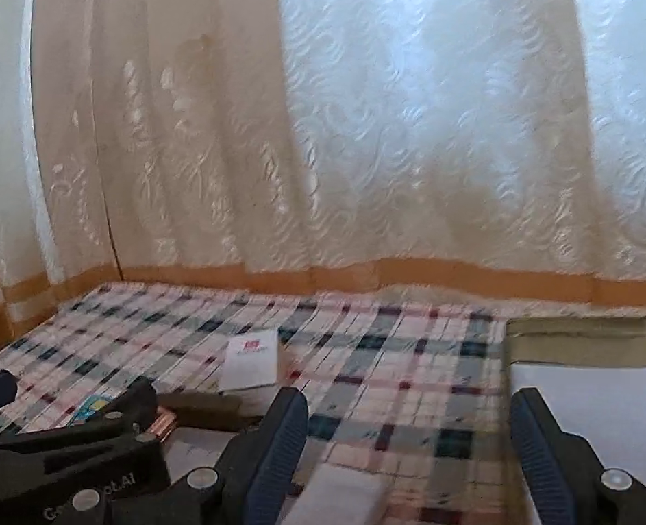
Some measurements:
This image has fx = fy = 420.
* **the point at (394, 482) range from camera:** 20.3 centimeters
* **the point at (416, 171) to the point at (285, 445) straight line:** 34.1 centimeters
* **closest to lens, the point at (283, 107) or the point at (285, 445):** the point at (285, 445)
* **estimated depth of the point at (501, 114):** 31.8 centimeters
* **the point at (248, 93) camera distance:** 38.4 centimeters
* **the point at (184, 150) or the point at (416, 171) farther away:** the point at (184, 150)
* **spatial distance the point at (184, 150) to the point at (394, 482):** 40.5 centimeters
